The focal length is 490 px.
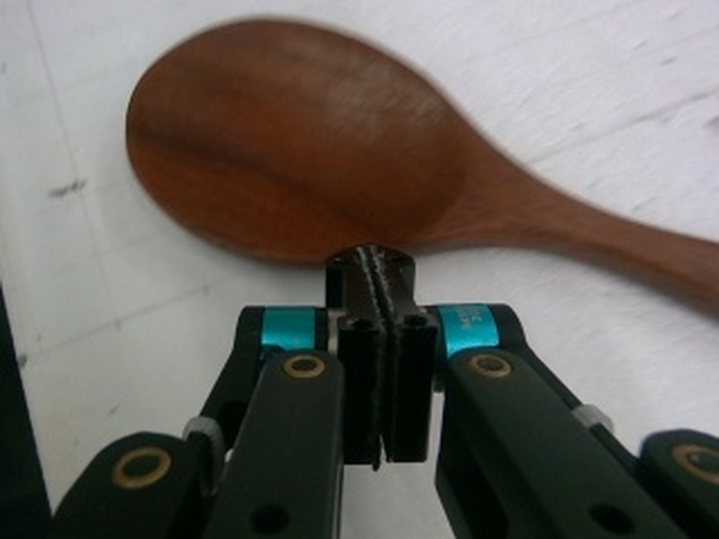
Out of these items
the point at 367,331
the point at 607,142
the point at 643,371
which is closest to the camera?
the point at 367,331

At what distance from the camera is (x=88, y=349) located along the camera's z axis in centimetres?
11.1

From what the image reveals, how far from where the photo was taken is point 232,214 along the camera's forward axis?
4.90 inches

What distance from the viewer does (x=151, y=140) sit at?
13.0cm

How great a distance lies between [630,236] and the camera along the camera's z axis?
0.129 meters

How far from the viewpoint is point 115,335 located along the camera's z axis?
0.371ft

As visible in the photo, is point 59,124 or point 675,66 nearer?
point 59,124

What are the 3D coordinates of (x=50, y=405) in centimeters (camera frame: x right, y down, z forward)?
(-7.2, 3.2, 10.6)

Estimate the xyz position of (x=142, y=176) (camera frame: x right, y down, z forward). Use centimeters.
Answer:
(-5.9, -2.5, 12.7)

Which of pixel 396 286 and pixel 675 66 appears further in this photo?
pixel 675 66

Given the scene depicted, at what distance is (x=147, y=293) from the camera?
0.117 meters

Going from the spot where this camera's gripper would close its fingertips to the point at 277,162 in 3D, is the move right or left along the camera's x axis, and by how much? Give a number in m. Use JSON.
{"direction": "left", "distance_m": 0.020}

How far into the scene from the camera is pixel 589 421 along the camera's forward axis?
0.217 feet

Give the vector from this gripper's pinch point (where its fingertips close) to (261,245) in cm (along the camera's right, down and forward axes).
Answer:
(-2.3, -1.5, 1.0)

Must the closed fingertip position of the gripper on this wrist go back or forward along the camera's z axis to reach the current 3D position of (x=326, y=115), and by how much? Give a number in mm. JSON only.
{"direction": "forward", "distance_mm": 20}

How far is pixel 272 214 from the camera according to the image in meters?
0.125

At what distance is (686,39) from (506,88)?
0.064 m

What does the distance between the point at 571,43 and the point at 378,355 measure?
0.138m

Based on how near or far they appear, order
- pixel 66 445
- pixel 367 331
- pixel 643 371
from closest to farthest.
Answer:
pixel 367 331, pixel 66 445, pixel 643 371

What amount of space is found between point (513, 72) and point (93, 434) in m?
0.155

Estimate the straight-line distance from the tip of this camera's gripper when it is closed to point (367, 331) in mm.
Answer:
38

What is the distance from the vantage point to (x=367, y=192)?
0.421 feet

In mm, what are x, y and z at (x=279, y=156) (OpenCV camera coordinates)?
(-22, -30, 129)

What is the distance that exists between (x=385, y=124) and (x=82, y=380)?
0.101 metres

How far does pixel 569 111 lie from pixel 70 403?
0.158m

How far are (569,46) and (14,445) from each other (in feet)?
0.913

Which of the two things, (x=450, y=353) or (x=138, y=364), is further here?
(x=138, y=364)
